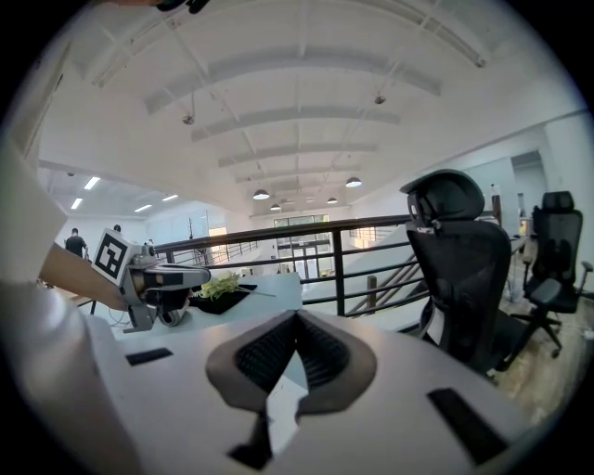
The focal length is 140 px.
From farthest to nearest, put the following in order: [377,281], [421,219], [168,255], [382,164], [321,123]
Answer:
[382,164] → [321,123] → [377,281] → [168,255] → [421,219]

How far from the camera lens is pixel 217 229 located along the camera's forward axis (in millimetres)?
5592

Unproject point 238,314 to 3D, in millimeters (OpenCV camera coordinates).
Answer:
(-187, 238, 389)

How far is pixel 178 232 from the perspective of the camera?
5136 mm

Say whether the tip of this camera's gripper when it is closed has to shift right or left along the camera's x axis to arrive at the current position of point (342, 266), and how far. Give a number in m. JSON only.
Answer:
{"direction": "right", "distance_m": 0.321}

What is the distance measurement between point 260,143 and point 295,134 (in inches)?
42.78

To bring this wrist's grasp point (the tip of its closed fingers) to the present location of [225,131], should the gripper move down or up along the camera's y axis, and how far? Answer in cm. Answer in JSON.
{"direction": "up", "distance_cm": 271.2}

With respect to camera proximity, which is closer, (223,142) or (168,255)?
(168,255)

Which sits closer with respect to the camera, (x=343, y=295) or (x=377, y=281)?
(x=343, y=295)

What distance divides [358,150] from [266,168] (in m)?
3.448

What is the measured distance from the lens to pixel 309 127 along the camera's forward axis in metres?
3.237

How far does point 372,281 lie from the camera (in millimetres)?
2414

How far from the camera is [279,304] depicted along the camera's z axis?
443 millimetres

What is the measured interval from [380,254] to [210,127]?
15.634ft

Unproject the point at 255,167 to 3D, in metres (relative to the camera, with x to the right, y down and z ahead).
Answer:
(-1.613, -2.692, 4.804)

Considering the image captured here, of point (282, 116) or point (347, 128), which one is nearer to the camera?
point (282, 116)

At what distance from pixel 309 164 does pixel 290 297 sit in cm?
571.7

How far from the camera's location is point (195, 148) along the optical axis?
9.952 feet

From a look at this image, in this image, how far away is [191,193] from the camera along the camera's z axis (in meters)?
3.461

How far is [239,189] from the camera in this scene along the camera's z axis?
5872 mm

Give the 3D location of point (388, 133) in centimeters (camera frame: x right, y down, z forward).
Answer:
(279.3, -330.7, 330.3)

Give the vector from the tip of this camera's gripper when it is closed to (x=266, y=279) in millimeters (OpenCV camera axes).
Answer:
(-156, 155, 585)

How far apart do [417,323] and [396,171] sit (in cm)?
435.0

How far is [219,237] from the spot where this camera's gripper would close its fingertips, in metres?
1.045

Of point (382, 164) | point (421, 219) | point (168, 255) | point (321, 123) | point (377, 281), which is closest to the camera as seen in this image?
point (421, 219)

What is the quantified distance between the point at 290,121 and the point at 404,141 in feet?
10.250

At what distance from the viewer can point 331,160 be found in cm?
492.7
